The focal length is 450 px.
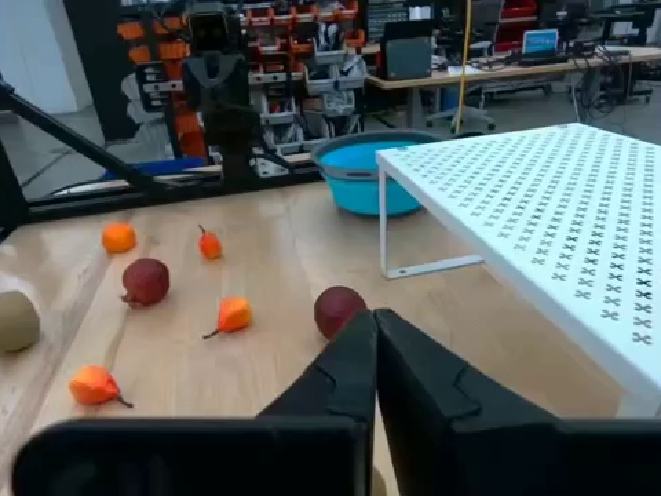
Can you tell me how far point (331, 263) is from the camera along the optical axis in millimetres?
522

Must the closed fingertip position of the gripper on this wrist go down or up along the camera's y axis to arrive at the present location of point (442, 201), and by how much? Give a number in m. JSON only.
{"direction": "up", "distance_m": 0.050}

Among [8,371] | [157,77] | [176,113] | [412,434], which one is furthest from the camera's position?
[176,113]

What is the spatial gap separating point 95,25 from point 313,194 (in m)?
3.665

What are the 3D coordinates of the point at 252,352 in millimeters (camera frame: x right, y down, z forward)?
(-68, 91, 393)

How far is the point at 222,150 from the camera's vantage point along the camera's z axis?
0.726 m

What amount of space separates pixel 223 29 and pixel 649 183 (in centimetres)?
47.4

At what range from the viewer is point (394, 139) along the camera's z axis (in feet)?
2.318

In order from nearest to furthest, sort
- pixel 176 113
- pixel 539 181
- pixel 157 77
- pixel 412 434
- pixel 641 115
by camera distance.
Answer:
pixel 412 434 → pixel 539 181 → pixel 157 77 → pixel 176 113 → pixel 641 115

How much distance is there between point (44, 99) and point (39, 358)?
519.3cm

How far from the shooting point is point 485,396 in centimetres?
6.4

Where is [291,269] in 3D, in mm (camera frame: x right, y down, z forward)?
(-45, 25, 516)

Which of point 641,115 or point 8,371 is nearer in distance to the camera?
point 8,371

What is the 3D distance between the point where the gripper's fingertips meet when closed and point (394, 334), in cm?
2.0

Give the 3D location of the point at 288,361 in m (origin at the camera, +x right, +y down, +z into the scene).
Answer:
(-0.036, 0.096, 0.378)

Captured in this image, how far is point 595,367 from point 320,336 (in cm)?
22.3

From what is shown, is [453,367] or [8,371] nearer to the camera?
[453,367]

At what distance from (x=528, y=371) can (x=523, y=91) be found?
505.2 cm

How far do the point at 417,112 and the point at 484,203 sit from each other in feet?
8.640

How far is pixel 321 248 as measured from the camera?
1.824 ft

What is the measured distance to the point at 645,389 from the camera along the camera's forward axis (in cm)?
16.1

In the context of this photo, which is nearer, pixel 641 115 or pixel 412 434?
pixel 412 434

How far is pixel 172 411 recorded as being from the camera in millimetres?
339

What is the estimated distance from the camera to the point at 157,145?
9.322ft

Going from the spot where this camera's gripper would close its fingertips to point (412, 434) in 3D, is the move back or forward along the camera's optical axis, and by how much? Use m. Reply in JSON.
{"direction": "back", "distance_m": 0.037}

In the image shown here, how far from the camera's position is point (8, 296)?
0.419 meters

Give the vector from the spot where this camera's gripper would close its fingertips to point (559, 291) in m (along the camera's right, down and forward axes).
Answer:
(0.096, 0.001, 0.096)
